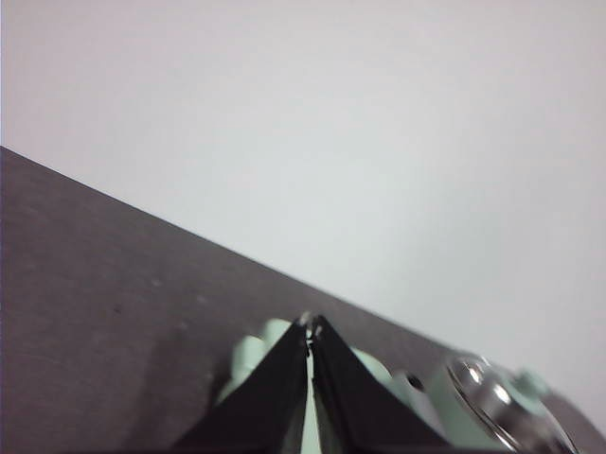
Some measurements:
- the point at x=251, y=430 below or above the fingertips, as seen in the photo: Below.
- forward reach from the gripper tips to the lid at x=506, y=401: 25.0 centimeters.
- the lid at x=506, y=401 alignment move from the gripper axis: 20.1 centimeters right, 25.4 centimeters down.
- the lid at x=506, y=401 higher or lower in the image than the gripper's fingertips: Lower.
